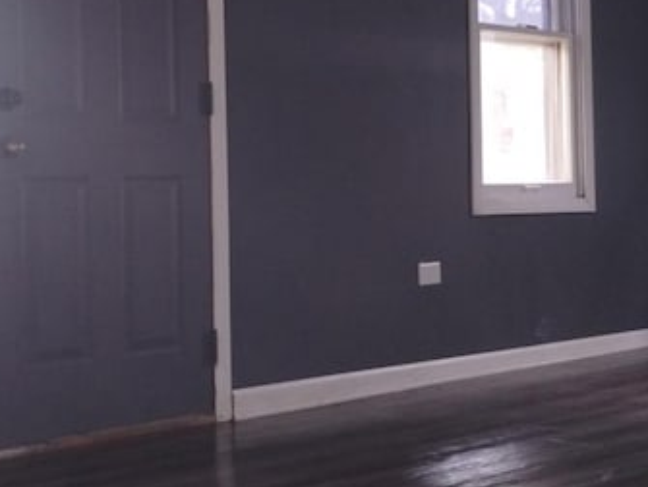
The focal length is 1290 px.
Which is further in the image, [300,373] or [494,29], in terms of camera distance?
[494,29]

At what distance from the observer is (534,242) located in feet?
19.9

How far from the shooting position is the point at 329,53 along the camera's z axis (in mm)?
5112

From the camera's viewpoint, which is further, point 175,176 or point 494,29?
point 494,29

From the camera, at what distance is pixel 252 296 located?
4.80m

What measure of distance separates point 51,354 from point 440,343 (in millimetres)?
1989

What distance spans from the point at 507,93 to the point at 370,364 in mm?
1608

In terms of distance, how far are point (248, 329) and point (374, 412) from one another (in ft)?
1.83

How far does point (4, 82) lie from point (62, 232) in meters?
0.53

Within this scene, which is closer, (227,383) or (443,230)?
(227,383)

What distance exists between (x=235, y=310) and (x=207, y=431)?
0.48 meters

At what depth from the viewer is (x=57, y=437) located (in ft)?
13.6

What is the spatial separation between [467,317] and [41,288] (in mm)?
2219

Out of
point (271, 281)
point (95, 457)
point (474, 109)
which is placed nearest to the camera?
point (95, 457)

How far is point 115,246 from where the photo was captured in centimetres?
433

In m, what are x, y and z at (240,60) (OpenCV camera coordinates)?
(-0.31, -0.68, 4.76)

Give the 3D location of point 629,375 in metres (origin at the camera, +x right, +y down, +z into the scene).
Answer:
(1.31, 0.57, 5.70)

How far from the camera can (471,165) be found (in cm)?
574

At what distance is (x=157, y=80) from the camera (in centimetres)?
446

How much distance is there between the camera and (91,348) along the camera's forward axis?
4.26m

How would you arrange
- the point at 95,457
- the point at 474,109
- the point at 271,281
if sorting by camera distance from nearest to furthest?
the point at 95,457, the point at 271,281, the point at 474,109

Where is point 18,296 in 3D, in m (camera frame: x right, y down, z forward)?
(-0.97, 0.17, 4.05)

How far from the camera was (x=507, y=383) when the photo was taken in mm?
5491
